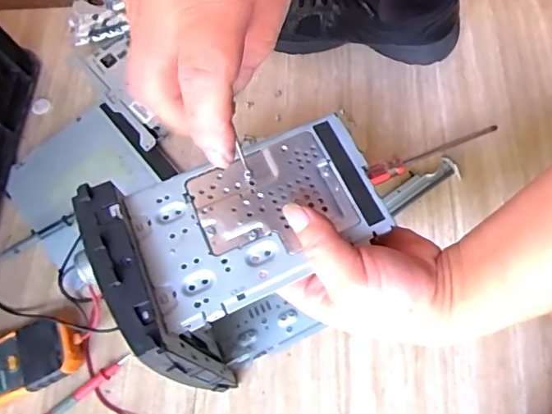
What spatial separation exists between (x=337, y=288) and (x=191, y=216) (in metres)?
0.104

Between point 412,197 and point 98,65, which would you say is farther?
point 98,65

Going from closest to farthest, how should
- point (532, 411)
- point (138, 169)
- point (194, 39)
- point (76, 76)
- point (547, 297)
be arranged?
point (194, 39), point (547, 297), point (532, 411), point (138, 169), point (76, 76)

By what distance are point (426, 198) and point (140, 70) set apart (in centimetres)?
34.9

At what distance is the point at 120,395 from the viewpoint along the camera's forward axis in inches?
18.38

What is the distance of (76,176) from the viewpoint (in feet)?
1.790

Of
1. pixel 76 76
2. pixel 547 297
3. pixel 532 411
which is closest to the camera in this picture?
pixel 547 297

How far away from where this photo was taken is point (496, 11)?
0.541 m

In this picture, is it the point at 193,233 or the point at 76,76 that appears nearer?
the point at 193,233

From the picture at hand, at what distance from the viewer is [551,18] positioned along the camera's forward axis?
52.7cm

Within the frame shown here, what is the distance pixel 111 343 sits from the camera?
0.478 metres

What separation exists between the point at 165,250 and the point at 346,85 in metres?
0.339

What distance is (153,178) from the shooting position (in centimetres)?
53.5

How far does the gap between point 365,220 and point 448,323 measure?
79 millimetres

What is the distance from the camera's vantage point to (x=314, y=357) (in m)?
0.443

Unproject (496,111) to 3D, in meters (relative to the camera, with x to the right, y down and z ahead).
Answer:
(0.249, -0.108, 0.495)

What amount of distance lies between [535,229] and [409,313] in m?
0.080

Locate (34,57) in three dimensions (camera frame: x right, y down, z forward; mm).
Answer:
(-298, -188, 626)

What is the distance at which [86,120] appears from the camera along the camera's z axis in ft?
1.897

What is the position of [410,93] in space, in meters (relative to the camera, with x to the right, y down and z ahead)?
(0.157, -0.133, 0.525)

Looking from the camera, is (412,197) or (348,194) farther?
(412,197)

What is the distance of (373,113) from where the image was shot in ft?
1.721

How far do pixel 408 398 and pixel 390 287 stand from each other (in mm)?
218
